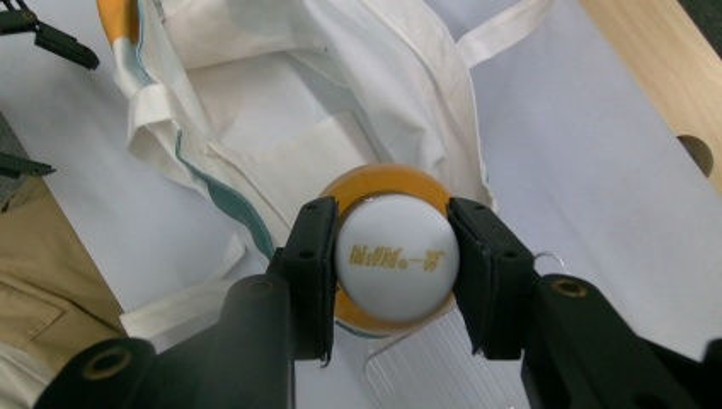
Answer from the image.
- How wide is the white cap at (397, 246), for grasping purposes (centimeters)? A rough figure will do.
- 3cm
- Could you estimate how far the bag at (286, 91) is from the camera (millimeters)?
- 332mm
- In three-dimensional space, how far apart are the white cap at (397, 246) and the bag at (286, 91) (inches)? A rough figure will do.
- 11in
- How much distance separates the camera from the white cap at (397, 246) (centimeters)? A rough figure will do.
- 9cm
